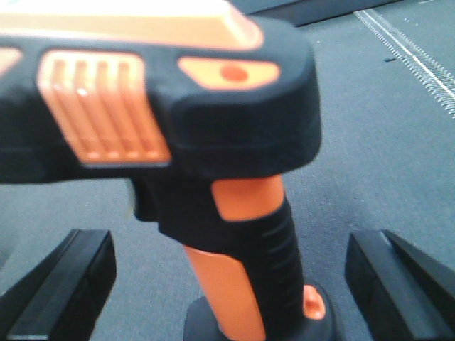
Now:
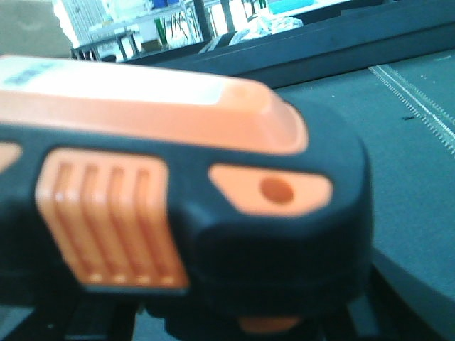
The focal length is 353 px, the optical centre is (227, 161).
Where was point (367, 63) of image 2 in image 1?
[352, 8]
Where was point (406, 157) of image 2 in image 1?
[385, 96]
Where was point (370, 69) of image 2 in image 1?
[355, 13]
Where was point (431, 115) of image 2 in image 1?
[412, 56]
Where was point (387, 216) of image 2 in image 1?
[365, 150]
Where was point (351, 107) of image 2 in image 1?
[335, 52]
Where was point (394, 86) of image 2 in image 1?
[378, 29]
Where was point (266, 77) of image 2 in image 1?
hidden
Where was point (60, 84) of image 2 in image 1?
out of view
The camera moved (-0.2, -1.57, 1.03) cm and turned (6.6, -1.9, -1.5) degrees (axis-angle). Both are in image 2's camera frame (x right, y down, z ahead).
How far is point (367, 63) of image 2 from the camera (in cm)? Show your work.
In image 1: (352, 8)
Lens distortion: small
Corrected for the turn = (352, 8) rotated by (-6.6, 1.9, 1.5) degrees = (363, 56)
Parallax in y = 56 − 63 = -7 px, too small to triangulate
Depth by eye ≈ 61.0 cm
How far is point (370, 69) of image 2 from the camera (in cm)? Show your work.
In image 1: (355, 13)
Lens distortion: small
Corrected for the turn = (355, 13) rotated by (-6.6, 1.9, 1.5) degrees = (366, 61)
Parallax in y = 61 − 69 = -8 px, too small to triangulate
Depth by eye ≈ 60.1 cm
